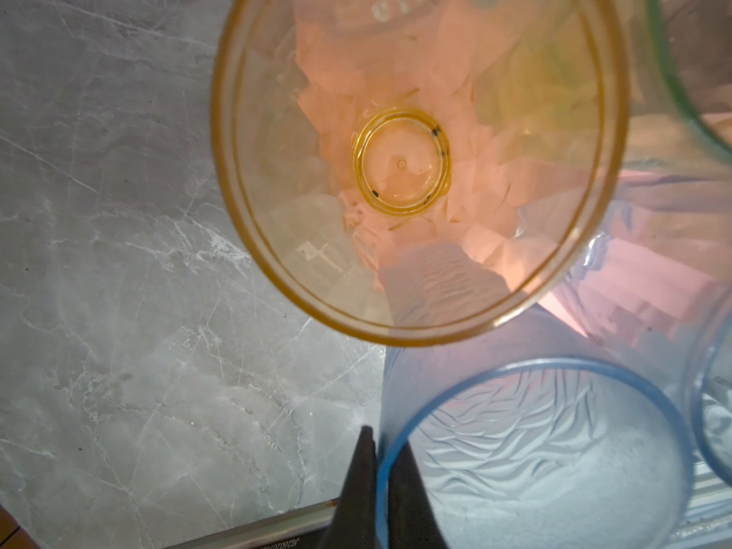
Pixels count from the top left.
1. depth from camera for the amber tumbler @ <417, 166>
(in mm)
Close to 193 millimetres.
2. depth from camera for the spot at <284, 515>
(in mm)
Close to 294 millimetres.
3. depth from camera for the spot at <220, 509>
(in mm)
Close to 300 millimetres.
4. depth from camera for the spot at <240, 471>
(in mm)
Close to 284 millimetres.
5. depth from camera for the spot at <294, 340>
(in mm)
Close to 241 millimetres.
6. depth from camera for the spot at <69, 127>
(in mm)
Close to 214 millimetres.
